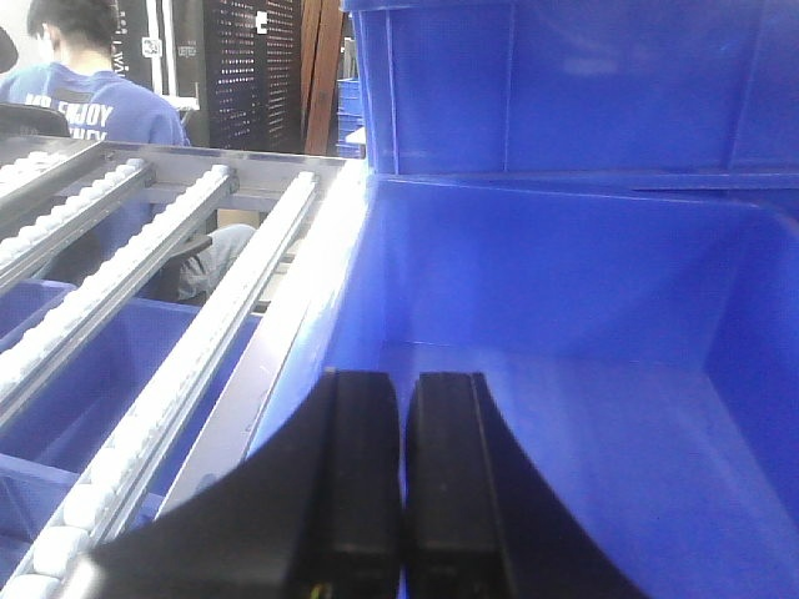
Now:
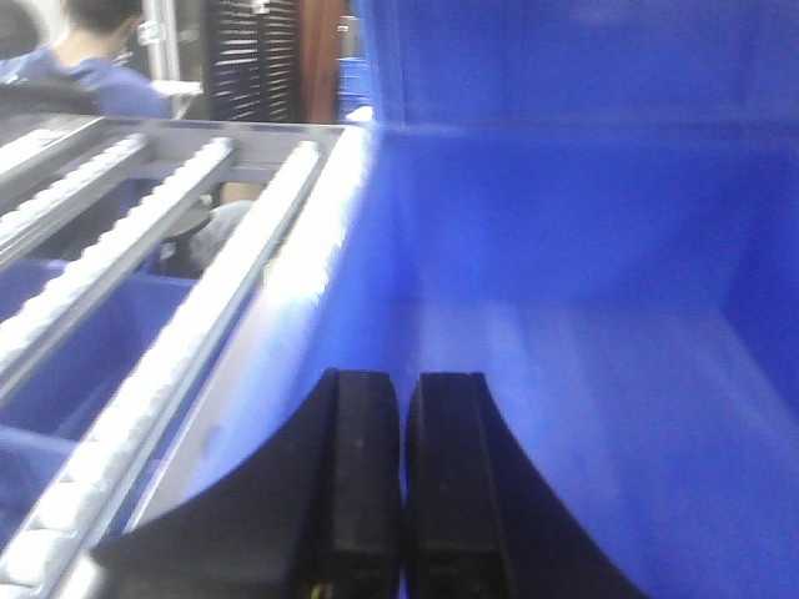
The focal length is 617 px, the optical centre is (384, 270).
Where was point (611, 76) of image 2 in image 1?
[601, 136]
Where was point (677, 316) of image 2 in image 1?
[662, 368]
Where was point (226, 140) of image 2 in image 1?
[225, 168]
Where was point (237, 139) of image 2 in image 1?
[236, 167]
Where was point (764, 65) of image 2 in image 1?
[751, 130]
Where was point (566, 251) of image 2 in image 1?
[555, 301]
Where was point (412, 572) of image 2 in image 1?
on the gripper
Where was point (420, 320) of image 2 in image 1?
[410, 365]
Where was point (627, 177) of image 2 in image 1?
[616, 233]
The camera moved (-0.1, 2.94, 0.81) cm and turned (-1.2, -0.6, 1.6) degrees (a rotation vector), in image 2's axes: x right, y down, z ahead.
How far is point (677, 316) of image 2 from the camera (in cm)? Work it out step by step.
Same point in image 1: (662, 368)
Lens distortion: small
Corrected for the turn = (662, 368) rotated by (1.2, 0.6, -1.6) degrees = (671, 347)
Shift in y = 347 - 316 = 31 px
Pixels from centre = 347 - 270 = 77 px
Depth = (focal length * move down - pixels from centre * move ahead) / shift = (617 * 2.94 - 77 * 0.81) / 31 = (1813.98 - 62.37) / 31 = 1751.61 / 31 = 56.5 cm
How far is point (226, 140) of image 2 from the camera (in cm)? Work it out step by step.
Same point in image 1: (225, 168)
Lens distortion: small
Corrected for the turn = (225, 168) rotated by (1.2, 0.6, -1.6) degrees = (228, 159)
Shift in y = 159 - 140 = 19 px
Pixels from centre = 159 - 270 = -111 px
Depth = (focal length * move down - pixels from centre * move ahead) / shift = (617 * 2.94 - (-111) * 0.81) / 19 = (1813.98 - (-89.91)) / 19 = 1903.89 / 19 = 100.2 cm
